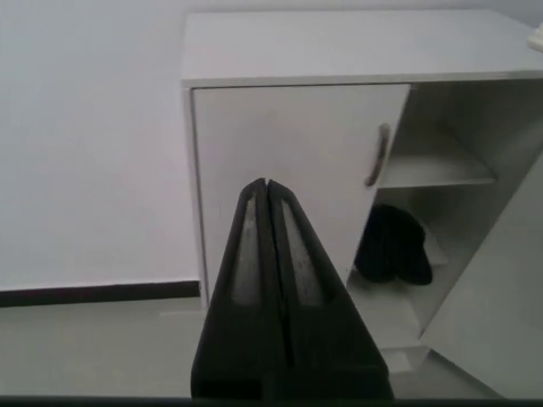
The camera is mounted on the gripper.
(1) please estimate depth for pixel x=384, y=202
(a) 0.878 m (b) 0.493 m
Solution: a
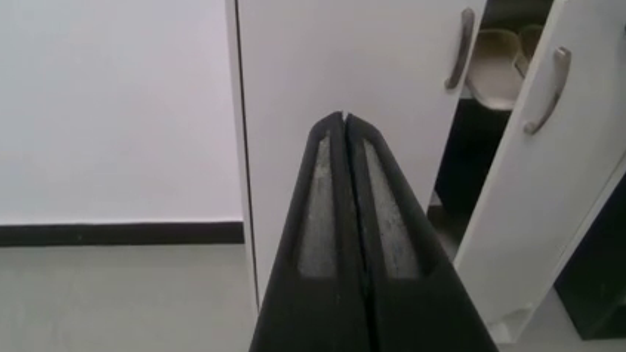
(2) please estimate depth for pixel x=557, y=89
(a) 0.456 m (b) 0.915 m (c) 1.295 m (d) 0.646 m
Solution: a
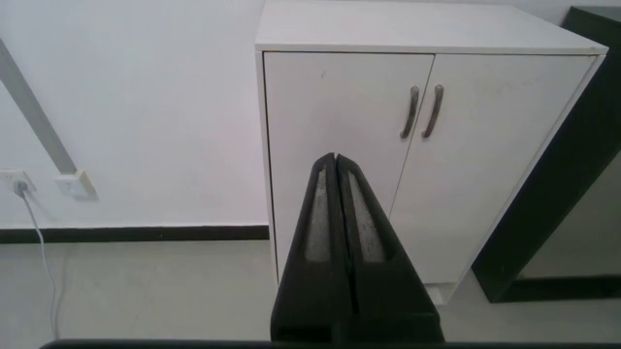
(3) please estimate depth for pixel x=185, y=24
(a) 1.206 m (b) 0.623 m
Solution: b
